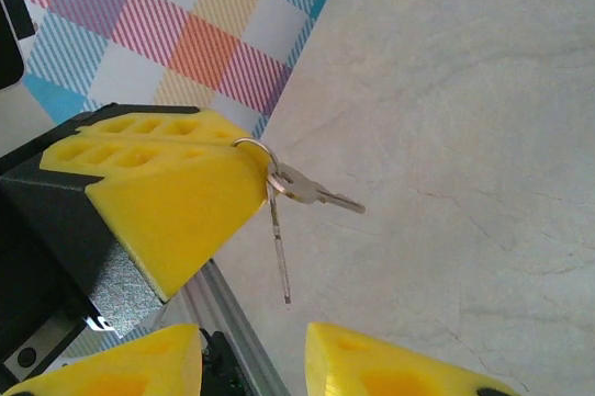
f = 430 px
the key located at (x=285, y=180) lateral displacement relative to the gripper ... 0.8 cm right.
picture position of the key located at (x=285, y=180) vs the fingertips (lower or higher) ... Higher.
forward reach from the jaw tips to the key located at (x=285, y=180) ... 2.5 cm.
